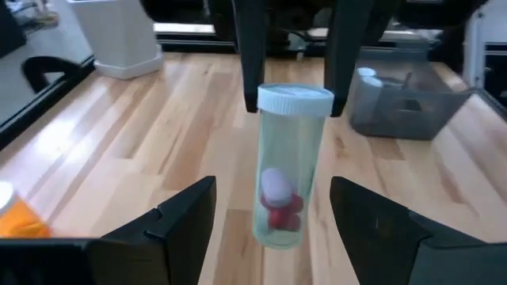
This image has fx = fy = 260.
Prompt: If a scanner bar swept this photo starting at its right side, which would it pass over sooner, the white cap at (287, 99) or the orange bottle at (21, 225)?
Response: The white cap

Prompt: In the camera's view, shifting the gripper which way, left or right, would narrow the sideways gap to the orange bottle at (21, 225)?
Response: Left

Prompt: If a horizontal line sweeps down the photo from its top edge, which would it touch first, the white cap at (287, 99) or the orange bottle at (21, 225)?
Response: The white cap

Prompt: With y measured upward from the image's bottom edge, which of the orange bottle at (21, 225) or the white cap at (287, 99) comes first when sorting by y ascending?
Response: The orange bottle

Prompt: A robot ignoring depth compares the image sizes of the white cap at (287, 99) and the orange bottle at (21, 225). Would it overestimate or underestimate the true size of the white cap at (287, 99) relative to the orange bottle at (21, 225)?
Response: Overestimate

